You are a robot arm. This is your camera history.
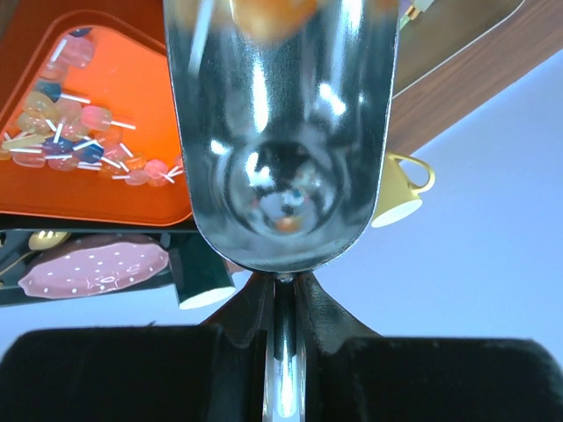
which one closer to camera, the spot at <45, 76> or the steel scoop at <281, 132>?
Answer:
the steel scoop at <281, 132>
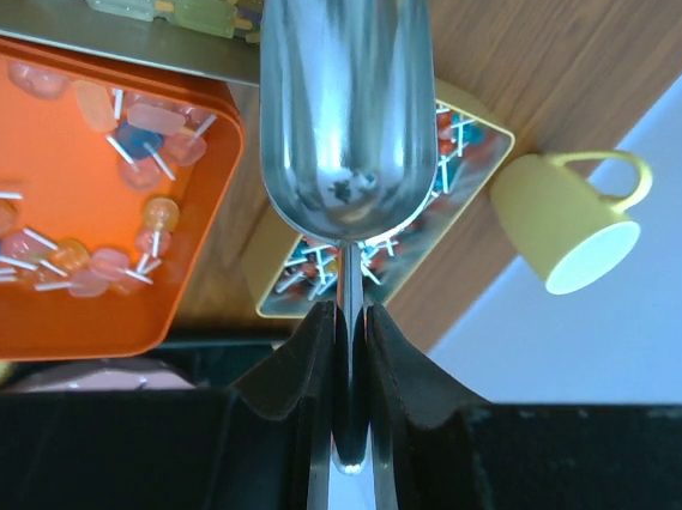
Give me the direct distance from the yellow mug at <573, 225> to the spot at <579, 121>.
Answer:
11.2 centimeters
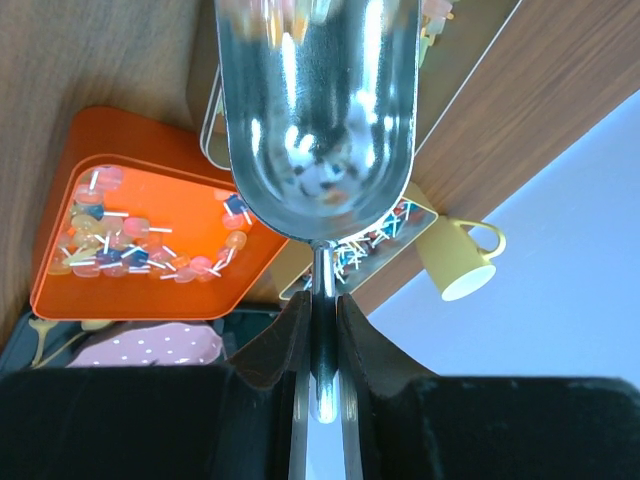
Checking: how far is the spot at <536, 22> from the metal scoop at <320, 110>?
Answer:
34.8 centimeters
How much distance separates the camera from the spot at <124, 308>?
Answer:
37.8 centimeters
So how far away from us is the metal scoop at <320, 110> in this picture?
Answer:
11.9 centimeters
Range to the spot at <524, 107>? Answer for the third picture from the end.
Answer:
50.3 centimeters
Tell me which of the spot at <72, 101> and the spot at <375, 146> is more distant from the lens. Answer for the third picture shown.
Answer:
the spot at <72, 101>
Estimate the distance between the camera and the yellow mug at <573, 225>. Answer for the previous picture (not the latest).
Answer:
34.3 centimeters
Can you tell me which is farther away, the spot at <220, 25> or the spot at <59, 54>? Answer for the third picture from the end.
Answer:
the spot at <59, 54>
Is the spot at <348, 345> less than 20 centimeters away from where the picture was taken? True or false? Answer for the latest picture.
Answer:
true
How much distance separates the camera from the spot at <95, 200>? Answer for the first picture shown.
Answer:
32.7 centimeters
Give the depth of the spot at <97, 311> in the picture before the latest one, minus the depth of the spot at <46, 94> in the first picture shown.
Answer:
7.4 centimeters
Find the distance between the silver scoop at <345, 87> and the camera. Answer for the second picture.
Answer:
13.4 centimeters
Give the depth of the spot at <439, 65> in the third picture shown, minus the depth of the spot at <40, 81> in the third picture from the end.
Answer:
9.8 centimeters
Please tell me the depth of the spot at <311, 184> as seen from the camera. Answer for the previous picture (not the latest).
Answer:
13.9 centimeters
